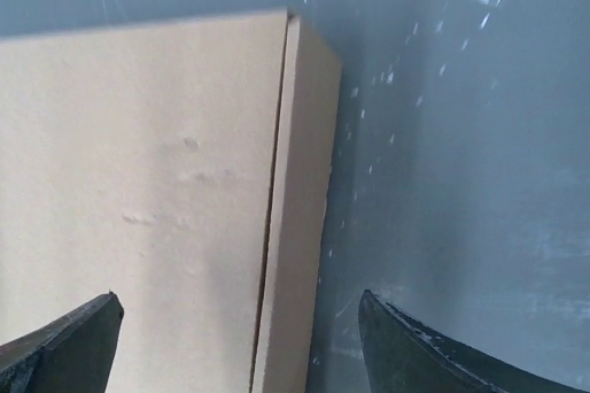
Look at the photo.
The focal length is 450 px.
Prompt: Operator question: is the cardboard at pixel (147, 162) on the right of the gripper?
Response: nope

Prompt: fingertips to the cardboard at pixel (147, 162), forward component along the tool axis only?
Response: 7.6 centimetres

